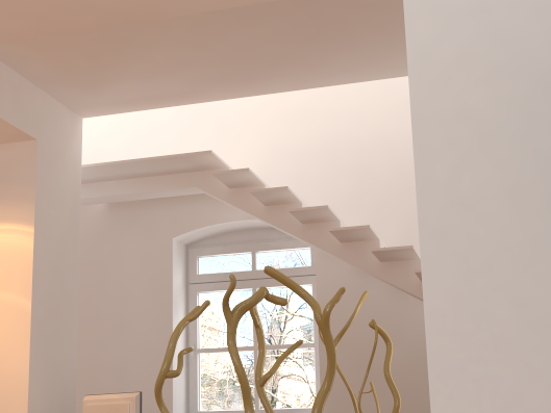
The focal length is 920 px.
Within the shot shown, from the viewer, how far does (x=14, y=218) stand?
21.5 ft

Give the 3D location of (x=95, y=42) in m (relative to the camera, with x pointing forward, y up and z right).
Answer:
(6.01, 1.08, -1.18)

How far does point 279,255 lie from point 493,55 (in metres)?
8.99

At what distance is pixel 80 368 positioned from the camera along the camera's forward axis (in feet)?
27.0

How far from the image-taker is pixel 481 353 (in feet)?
3.75

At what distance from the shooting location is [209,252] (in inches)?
335

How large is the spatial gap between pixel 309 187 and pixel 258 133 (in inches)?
27.9

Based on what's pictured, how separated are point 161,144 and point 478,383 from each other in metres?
7.54

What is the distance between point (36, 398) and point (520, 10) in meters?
5.67

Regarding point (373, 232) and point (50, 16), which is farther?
point (373, 232)

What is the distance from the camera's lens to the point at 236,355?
1.33m

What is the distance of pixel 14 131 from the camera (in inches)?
254

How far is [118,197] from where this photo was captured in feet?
25.8

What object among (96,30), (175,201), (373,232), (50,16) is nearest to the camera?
(50,16)

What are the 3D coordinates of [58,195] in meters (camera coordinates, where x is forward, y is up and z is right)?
(6.89, 0.09, -1.63)

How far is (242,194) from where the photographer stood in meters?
7.47

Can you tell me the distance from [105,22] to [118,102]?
7.47 feet

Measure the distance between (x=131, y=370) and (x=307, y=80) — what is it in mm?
3098

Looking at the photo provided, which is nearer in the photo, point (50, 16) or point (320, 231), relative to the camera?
point (50, 16)

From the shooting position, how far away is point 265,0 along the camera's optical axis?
4.66m

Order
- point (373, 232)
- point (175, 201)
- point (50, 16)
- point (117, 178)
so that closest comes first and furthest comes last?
point (50, 16)
point (373, 232)
point (117, 178)
point (175, 201)

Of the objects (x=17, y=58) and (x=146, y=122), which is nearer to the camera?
(x=17, y=58)

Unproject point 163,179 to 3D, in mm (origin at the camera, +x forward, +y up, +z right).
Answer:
(7697, 226, -941)
